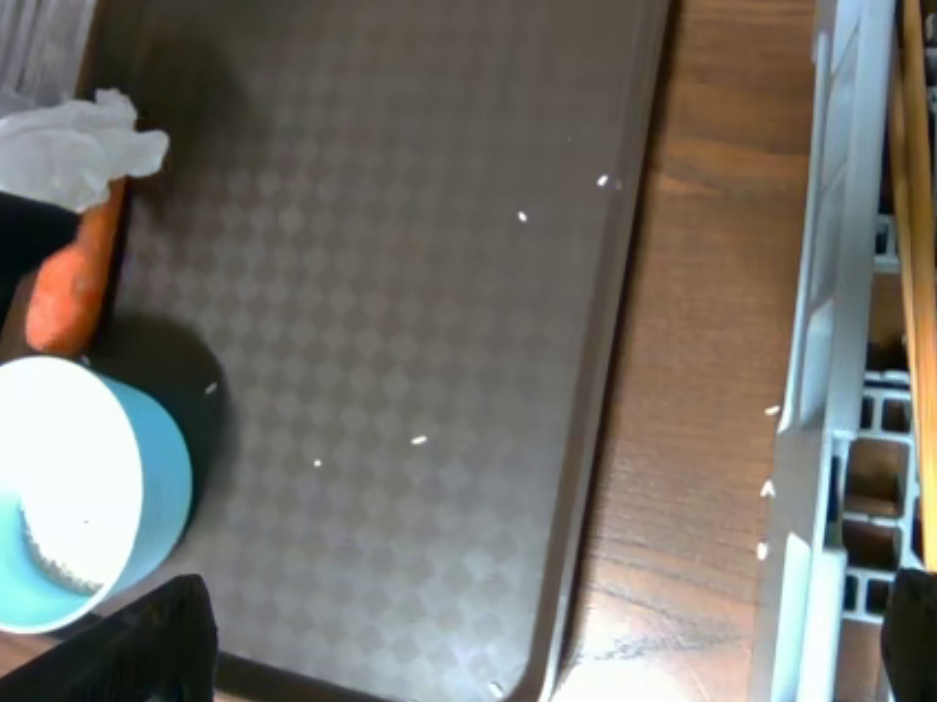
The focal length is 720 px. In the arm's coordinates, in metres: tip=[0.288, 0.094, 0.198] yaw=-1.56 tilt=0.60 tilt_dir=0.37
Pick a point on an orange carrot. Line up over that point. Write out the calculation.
Orange carrot: at (71, 279)
Going straight down, the gripper lands at: (674, 520)
Gap right in the image ~ -0.289 m
Gap up in the image ~ 0.112 m
Image right, in the arm's axes = (cos(yaw), sin(yaw)) = (cos(-1.56), sin(-1.56)) = (0.011, -1.000)
Image up, in the arm's axes = (-sin(yaw), cos(yaw)) = (1.000, 0.011)
Move = gap right * image right + gap up * image up = -0.289 * (0.011, -1.000) + 0.112 * (1.000, 0.011) = (0.109, 0.290) m
Goal = tip + move = (0.288, 0.094) + (0.109, 0.290) = (0.397, 0.384) m
Distance to move = sqrt(0.109**2 + 0.290**2) = 0.310 m
Lined up before the move (within 0.02 m)? 0.310 >= 0.02, so no
